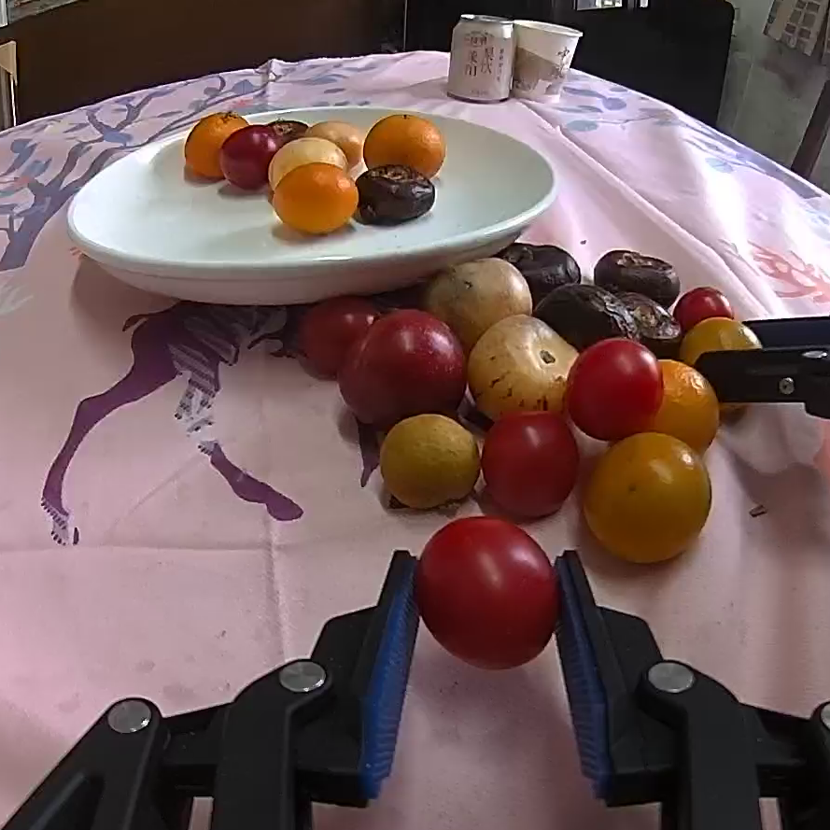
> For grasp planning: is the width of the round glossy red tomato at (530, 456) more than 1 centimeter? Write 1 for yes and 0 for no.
1
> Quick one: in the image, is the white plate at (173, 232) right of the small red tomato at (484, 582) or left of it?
Left.
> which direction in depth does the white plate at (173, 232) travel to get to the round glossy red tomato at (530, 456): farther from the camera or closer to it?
Closer.
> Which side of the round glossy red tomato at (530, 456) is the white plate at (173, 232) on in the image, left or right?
Left.
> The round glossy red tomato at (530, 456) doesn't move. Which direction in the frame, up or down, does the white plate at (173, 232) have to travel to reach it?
Down.
